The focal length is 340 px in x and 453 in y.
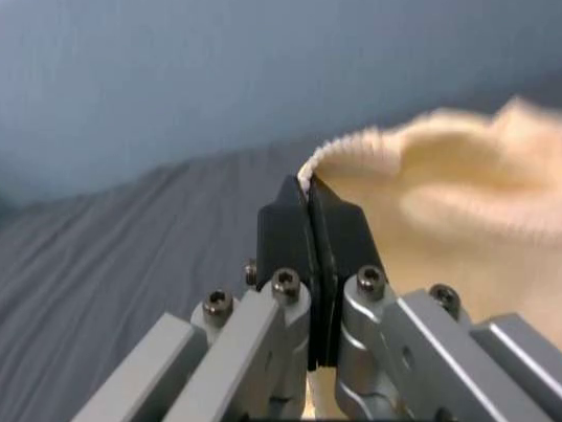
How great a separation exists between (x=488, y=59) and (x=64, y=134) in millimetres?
795

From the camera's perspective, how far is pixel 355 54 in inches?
20.75

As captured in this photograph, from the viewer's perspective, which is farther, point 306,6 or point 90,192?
point 90,192

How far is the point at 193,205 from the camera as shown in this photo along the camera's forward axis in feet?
1.631

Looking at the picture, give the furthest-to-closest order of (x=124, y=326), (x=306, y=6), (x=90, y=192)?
(x=90, y=192)
(x=306, y=6)
(x=124, y=326)

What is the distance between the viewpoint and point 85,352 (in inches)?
14.06

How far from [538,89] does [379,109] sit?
0.207 meters

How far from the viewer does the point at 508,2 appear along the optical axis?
0.462 m

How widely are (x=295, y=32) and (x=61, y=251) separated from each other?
1.490ft

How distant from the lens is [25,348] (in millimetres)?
396

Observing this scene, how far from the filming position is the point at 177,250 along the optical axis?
42.7 cm

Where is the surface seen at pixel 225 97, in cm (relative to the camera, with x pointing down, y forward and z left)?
(-15.2, 60.2, 10.0)

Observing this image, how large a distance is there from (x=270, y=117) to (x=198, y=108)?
0.448 ft

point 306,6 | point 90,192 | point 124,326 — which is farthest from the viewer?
point 90,192

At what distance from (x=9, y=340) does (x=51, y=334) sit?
2.83 inches

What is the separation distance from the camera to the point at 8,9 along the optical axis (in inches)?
23.26

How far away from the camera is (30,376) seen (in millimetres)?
364

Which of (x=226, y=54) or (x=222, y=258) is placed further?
(x=226, y=54)

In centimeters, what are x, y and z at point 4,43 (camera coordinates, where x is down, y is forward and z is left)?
(-24.2, 62.5, 53.3)

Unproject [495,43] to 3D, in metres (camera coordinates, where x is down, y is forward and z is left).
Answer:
(-0.180, 0.486, -0.307)

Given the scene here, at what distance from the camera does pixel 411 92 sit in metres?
0.534

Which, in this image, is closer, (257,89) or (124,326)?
(124,326)

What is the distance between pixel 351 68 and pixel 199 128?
0.292 meters
